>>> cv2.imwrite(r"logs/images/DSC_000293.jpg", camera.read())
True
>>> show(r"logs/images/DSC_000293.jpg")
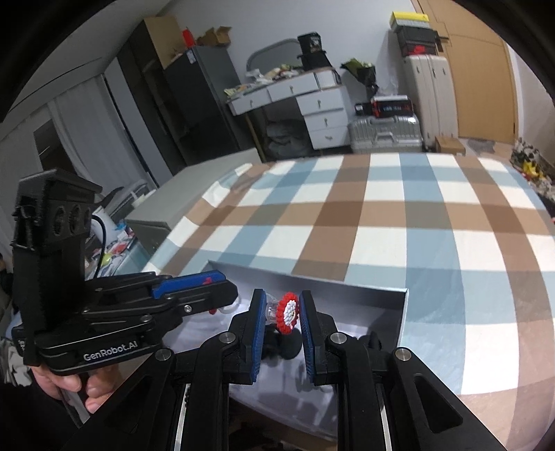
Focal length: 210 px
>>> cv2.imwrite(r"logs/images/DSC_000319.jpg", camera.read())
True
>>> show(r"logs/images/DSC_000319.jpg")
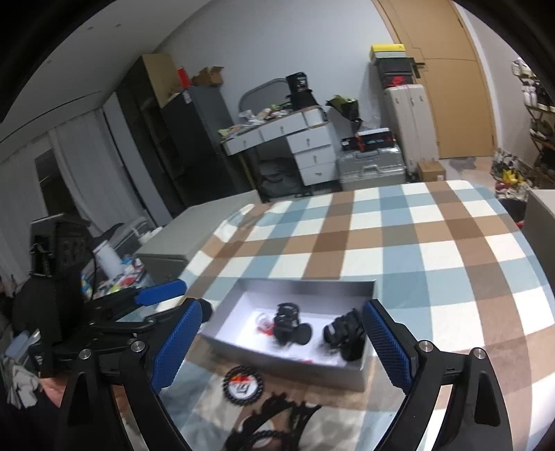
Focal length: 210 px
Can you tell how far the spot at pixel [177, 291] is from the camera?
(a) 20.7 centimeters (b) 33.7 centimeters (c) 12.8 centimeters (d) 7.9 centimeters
a
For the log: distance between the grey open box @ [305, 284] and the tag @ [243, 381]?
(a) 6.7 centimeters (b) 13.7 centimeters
b
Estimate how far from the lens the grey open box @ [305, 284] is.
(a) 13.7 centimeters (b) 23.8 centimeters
b
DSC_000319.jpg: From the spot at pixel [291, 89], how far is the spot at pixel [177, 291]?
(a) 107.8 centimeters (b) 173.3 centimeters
b
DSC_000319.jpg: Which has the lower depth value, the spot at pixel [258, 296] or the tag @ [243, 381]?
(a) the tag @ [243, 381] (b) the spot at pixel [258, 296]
a
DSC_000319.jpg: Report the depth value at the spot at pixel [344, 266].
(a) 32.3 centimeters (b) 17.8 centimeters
a
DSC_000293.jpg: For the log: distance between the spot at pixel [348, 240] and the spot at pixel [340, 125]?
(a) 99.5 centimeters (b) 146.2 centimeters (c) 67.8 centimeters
b
